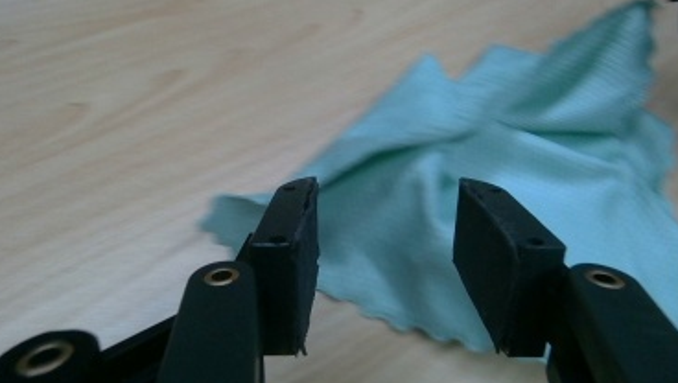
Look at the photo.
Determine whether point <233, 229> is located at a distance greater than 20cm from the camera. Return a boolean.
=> False
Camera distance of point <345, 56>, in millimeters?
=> 232mm
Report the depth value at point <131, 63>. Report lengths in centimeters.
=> 21.7cm
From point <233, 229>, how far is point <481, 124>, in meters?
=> 0.129m
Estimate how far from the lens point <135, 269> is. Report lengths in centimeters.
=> 15.9cm
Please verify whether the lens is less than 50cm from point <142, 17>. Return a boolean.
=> True
